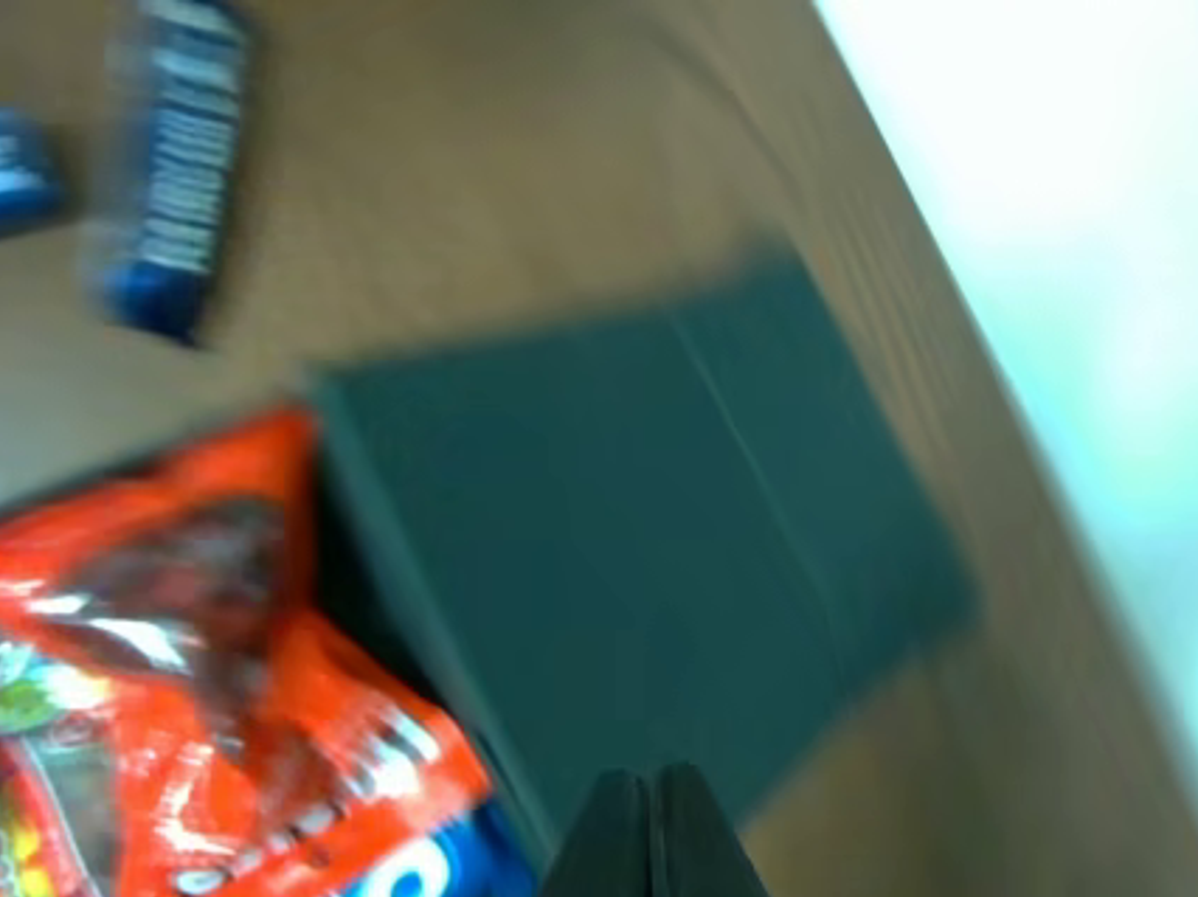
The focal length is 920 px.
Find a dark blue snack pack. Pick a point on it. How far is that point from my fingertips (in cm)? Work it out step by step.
Where the fingertips would meet: pixel (633, 837), depth ≈ 9.5 cm
Dark blue snack pack: pixel (184, 52), depth ≈ 34.0 cm
Ahead = object depth − fingertip depth = 34.0 − 9.5 = 24.5 cm
Right of the fingertips ≈ -17.0 cm
Down from the fingertips ≈ -20.4 cm
Total distance = √(ahead² + right² + down²) = √(24.5² + (-17.0)² + (-20.4)²) = 36.1 cm
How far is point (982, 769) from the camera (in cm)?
41.6
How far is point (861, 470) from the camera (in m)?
0.426
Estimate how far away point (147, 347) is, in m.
0.340
